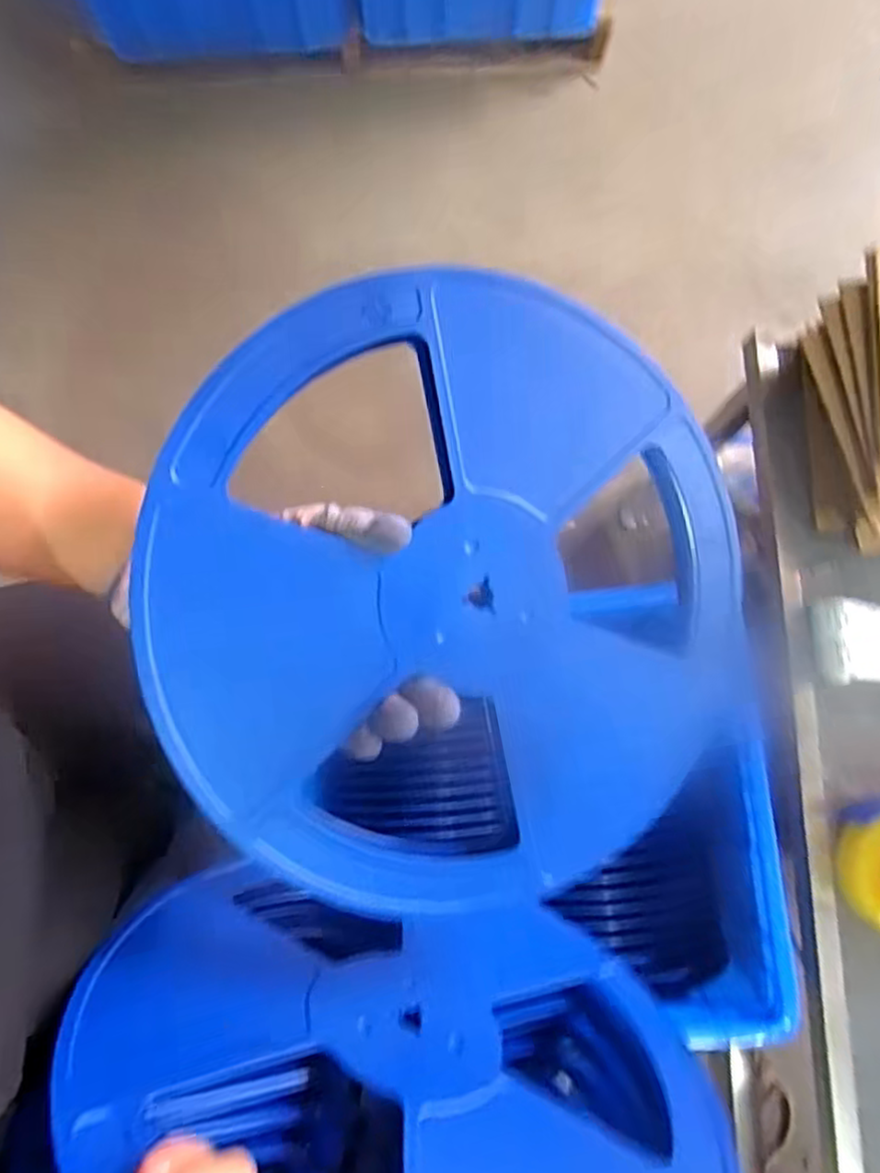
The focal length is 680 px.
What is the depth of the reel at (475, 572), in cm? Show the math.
Edge pixels: (434, 267), (434, 912)
Physical size ≈ 33.2 cm
Size in the image = 912 − 267 = 645 px
Depth = focal length × physical size ÷ size in the image = 680 × 33.2 ÷ 645 = 35.0 cm
